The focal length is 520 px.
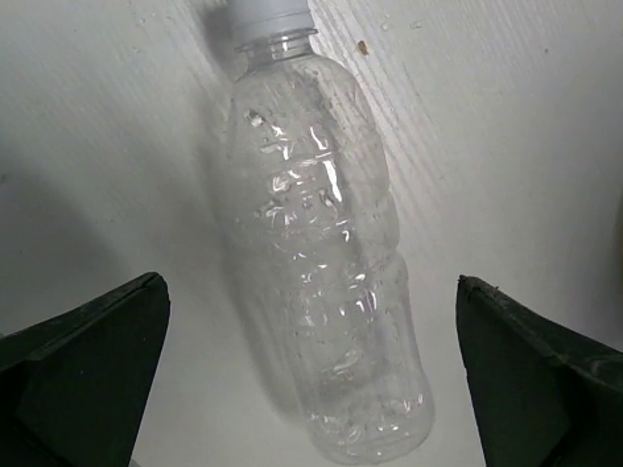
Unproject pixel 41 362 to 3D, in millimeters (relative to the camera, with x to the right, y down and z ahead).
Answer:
(-45, 21, 87)

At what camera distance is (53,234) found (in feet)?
0.735

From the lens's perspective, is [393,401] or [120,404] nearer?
[120,404]

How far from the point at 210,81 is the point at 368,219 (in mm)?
101

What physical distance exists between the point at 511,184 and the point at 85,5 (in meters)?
0.220

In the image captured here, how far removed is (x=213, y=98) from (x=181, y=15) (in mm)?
35

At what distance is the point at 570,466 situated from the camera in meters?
0.077

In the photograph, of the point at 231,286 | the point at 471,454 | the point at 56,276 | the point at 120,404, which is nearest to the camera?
the point at 120,404

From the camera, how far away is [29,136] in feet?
0.695

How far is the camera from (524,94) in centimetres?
26.5

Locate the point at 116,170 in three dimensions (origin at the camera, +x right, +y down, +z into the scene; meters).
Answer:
(-0.083, -0.027, 0.224)

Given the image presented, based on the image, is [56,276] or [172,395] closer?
[56,276]

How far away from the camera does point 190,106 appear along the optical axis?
0.737 ft

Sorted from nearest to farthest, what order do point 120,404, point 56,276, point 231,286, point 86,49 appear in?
point 120,404, point 86,49, point 56,276, point 231,286

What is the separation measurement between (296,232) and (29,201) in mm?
116

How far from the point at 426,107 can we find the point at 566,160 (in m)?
0.093

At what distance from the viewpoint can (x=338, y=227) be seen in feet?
0.848

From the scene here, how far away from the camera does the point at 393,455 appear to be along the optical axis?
0.307 metres

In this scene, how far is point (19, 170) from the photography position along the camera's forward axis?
0.214 metres

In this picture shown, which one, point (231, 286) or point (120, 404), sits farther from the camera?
point (231, 286)

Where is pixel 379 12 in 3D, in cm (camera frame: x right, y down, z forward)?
(3.1, -10.1, 23.5)

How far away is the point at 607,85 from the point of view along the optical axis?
0.276 metres

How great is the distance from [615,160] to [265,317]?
0.217 meters
